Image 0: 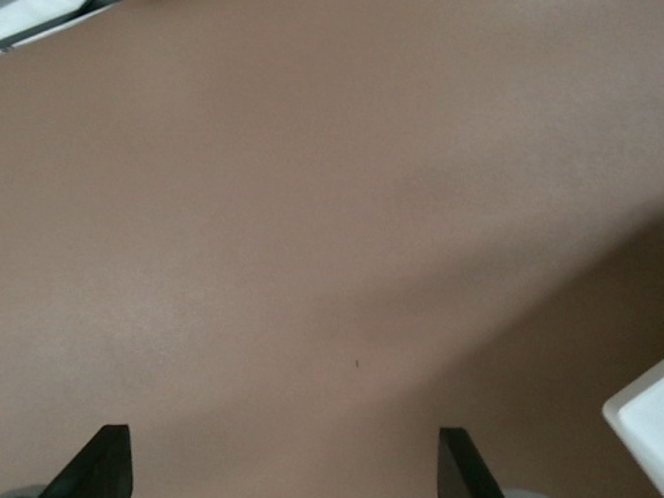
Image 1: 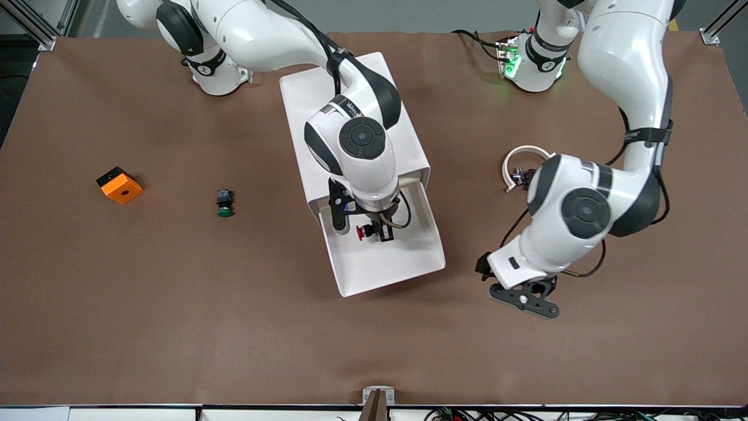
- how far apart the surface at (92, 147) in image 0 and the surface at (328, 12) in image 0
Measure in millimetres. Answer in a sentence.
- I'd say 191 millimetres.
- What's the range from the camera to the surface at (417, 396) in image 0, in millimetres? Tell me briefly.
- Roughly 363 millimetres from the viewpoint.
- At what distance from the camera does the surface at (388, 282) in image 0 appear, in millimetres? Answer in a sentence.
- It's 363 millimetres away.
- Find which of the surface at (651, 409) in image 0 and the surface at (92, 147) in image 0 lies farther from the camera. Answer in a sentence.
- The surface at (92, 147) in image 0, it's more distant.
